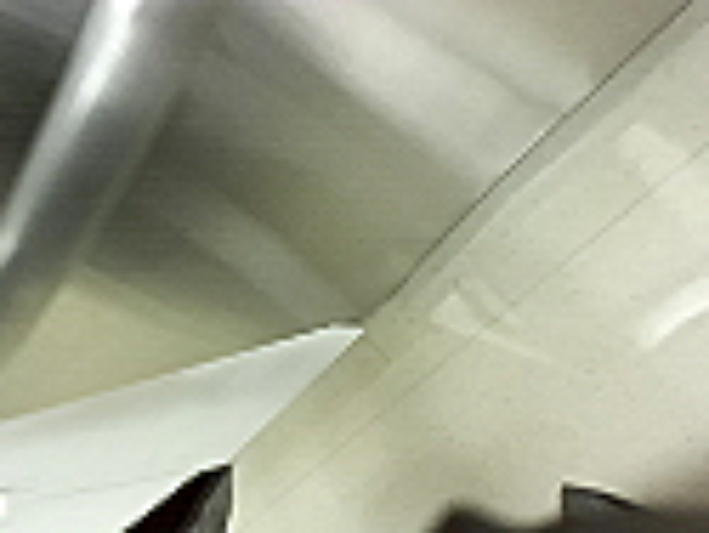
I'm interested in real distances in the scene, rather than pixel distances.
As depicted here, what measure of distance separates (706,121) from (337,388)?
2.479 ft

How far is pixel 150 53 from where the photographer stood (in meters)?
0.183

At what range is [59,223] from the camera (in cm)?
21.3

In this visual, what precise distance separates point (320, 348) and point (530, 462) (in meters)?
0.368

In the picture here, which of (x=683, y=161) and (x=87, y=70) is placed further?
(x=683, y=161)

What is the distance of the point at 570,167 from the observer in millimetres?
817

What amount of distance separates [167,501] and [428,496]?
2.792ft

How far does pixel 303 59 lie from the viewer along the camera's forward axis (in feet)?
0.983

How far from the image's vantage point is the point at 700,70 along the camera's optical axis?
74.1 centimetres

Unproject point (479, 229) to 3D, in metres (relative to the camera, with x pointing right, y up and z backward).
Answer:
(0.210, 0.063, -0.890)

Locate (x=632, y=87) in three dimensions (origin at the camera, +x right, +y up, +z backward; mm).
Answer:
(406, 263, -785)

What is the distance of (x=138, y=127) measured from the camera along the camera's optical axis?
0.199m

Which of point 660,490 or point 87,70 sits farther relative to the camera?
point 660,490

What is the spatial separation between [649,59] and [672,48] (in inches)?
1.15

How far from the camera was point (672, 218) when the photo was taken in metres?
0.751

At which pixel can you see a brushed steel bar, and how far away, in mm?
(53, 212), 209 mm

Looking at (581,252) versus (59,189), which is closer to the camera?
(59,189)

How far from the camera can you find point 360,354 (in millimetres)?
1038
